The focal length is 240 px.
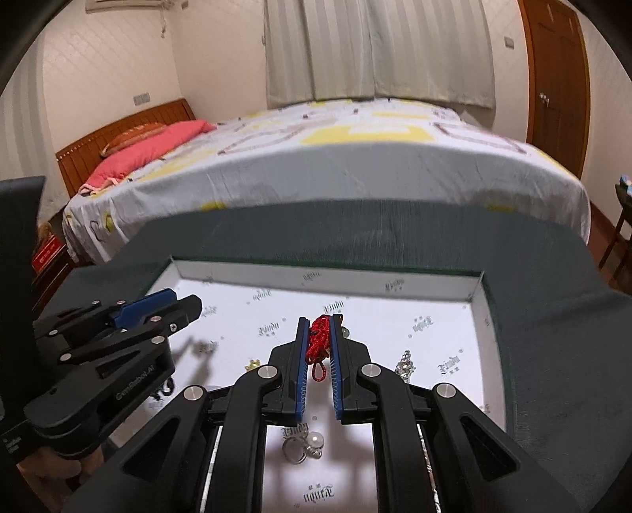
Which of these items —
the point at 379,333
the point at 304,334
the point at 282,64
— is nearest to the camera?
the point at 304,334

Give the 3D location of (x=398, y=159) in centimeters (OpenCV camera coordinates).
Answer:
(12.9, -17.3, 35.4)

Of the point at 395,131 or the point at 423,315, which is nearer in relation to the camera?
the point at 423,315

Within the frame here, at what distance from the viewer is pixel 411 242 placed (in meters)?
0.287

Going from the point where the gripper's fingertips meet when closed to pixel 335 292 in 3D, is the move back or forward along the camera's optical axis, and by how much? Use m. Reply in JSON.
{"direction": "forward", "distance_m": 0.088}

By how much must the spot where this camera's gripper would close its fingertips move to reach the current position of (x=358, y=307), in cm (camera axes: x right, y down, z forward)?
(3.3, 0.0, 7.5)

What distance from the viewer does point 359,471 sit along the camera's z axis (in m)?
0.106

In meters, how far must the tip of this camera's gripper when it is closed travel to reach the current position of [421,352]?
0.088

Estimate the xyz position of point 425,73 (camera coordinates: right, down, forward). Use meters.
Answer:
(0.695, -1.251, 1.100)

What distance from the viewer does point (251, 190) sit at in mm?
447

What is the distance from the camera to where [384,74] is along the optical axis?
1208 mm

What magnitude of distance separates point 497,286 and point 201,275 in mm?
324

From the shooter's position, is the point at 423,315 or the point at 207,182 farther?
the point at 207,182

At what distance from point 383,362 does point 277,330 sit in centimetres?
9.2

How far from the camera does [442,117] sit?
2.382ft

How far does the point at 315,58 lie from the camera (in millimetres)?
1201

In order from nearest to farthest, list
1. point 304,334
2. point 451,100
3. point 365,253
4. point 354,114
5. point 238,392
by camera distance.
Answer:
point 238,392 < point 304,334 < point 365,253 < point 354,114 < point 451,100

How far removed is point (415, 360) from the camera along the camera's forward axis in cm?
15.9

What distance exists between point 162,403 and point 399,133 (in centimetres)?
53.3

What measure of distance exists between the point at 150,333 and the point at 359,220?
29.7 centimetres

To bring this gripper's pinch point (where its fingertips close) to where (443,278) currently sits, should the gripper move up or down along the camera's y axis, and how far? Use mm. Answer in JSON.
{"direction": "up", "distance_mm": 25}

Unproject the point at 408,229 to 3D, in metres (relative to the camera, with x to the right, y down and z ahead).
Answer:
(0.120, -0.048, 0.309)

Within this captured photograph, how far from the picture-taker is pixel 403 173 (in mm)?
362

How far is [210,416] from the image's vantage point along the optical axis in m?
0.057

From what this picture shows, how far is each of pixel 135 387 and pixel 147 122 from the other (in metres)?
2.067

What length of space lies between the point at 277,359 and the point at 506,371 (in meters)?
0.140

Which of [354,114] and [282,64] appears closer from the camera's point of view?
[354,114]
